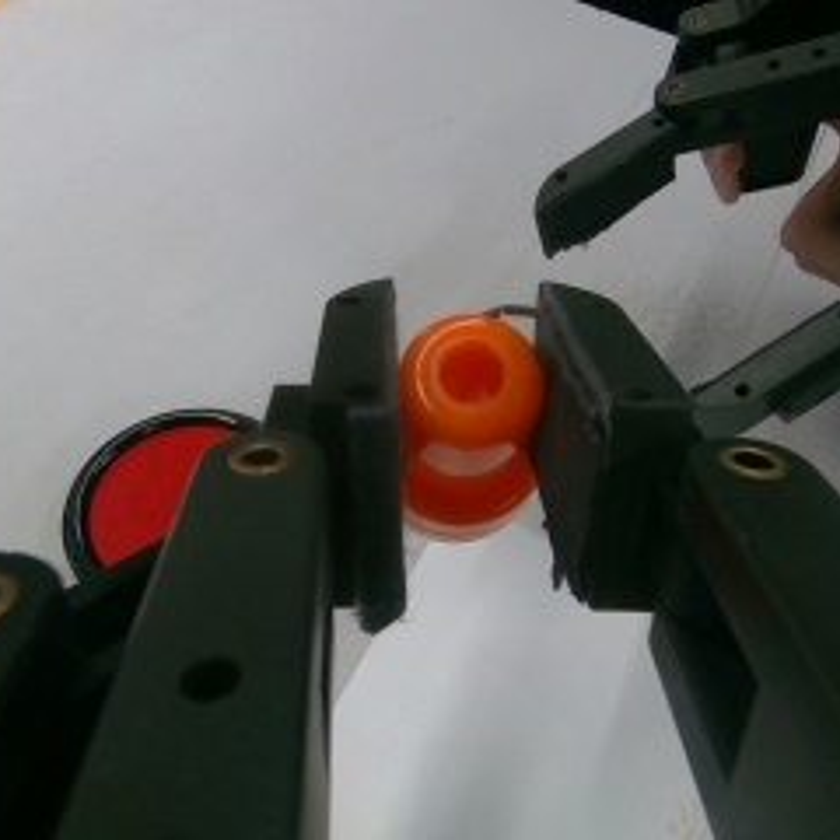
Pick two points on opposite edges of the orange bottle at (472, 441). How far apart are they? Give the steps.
True size ≈ 3.4 cm
Opposite edges: (472, 313), (472, 537)
Apparent size = 537 - 313 = 224 px
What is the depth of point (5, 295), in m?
0.27
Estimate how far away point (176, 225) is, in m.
0.30
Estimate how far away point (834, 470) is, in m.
0.26
